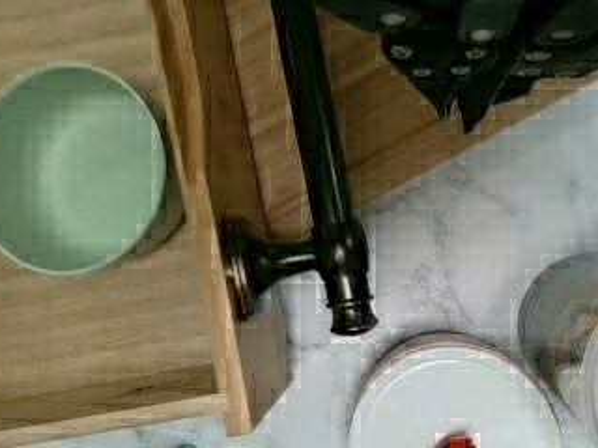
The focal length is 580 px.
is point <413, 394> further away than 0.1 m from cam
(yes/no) Yes
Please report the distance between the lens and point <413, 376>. 0.300 m
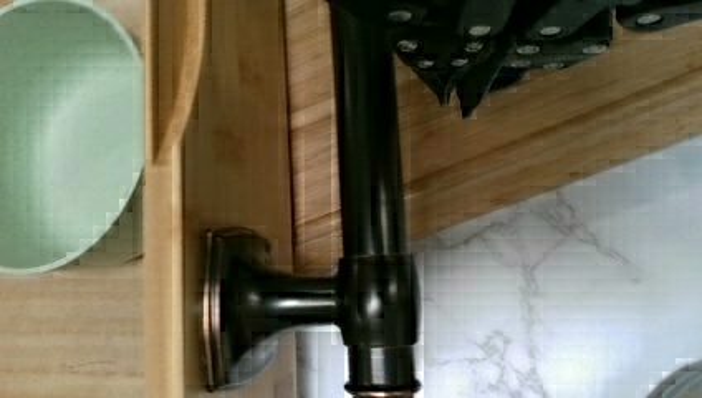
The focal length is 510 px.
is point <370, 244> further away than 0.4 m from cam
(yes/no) No
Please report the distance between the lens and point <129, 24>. 0.261 m
